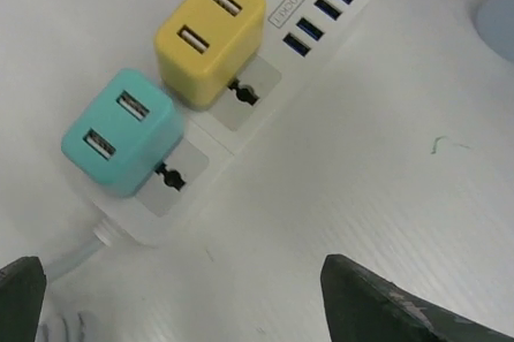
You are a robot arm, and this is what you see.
Which direction, left or right, would the teal plug at (x=125, y=133) need to go to end up on the other side of the yellow plug at (x=210, y=35) as seen by the camera? Right.
If this image had been mistakenly mirrored left-to-right, on which side of the yellow plug at (x=210, y=35) would the teal plug at (x=125, y=133) appear, right or left? Right.
